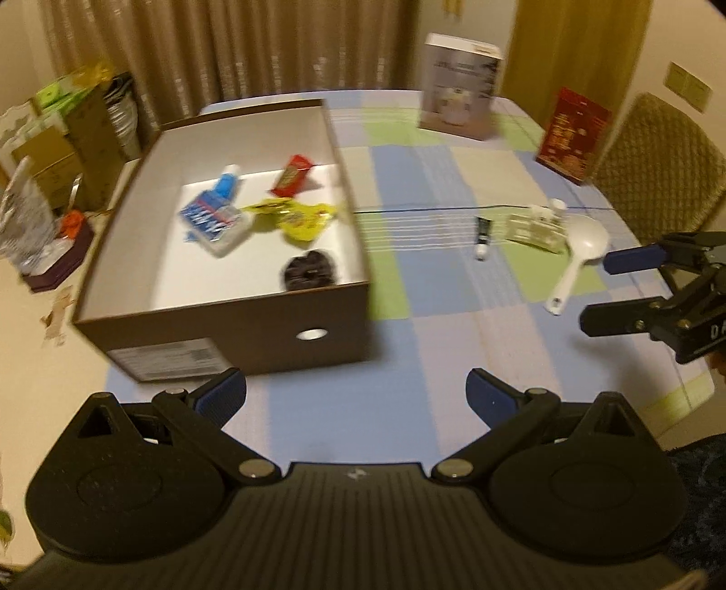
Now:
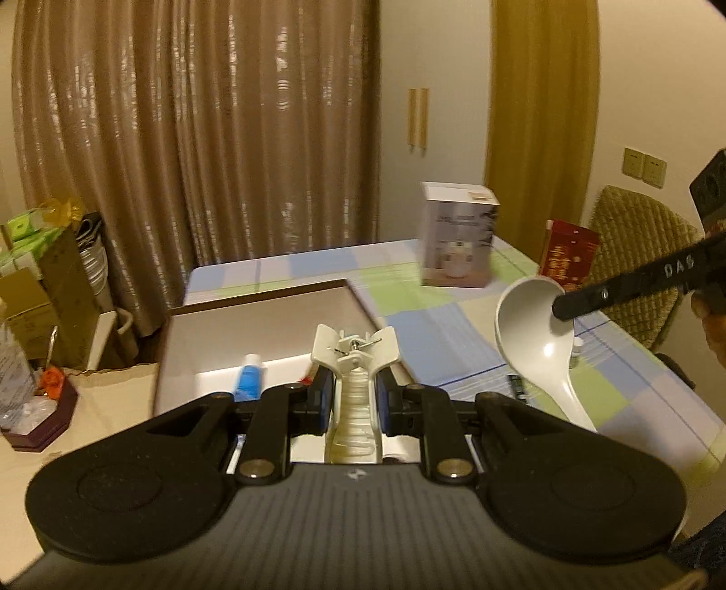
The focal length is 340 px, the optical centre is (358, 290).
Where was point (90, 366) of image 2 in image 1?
[109, 207]
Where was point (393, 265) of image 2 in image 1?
[396, 108]
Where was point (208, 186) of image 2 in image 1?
[239, 40]
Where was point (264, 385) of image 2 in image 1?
[238, 193]
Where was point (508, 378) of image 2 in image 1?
[477, 219]
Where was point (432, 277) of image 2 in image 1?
[429, 120]
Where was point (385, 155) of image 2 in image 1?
[423, 20]
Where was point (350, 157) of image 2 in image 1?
[388, 19]
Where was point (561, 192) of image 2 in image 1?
[596, 84]
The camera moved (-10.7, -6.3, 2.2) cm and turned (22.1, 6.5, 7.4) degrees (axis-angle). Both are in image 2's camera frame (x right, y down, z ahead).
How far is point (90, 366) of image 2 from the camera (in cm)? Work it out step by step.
Match in image 1: (109, 207)
Lens distortion: too large to triangulate
Estimated depth: about 80.3 cm
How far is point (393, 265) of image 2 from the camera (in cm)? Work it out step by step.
Match in image 1: (396, 108)
Lens distortion: too large to triangulate
Estimated depth: about 72.4 cm
